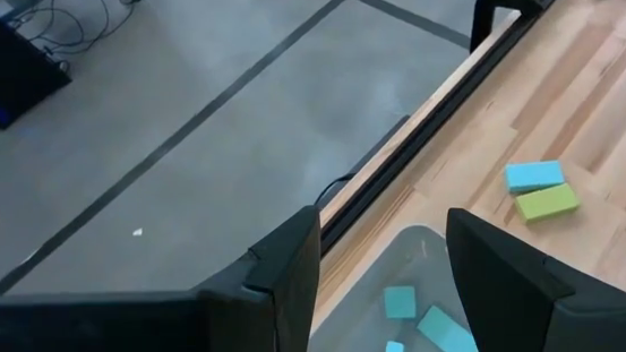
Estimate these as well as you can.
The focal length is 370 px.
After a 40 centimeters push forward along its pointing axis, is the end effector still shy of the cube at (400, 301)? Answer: nope
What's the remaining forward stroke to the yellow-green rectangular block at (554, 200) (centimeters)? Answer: Roughly 27.3 centimeters ahead of the tips.
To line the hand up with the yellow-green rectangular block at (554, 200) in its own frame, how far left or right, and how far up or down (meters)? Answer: The gripper should go 0.204 meters right and 0.124 meters down.
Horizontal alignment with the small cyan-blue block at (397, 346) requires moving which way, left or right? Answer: Right!
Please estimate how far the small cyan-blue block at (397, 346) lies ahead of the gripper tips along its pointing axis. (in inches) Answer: About 5.9 inches.
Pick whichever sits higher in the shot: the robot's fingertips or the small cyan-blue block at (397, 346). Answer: In the shot, the robot's fingertips appear higher than the small cyan-blue block at (397, 346).
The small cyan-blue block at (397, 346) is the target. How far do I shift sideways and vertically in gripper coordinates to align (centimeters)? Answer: In the gripper frame, pointing the fingers straight at the small cyan-blue block at (397, 346) calls for a shift of 2.1 centimeters right and 20.6 centimeters down.
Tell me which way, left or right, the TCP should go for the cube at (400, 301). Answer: Easy: right.
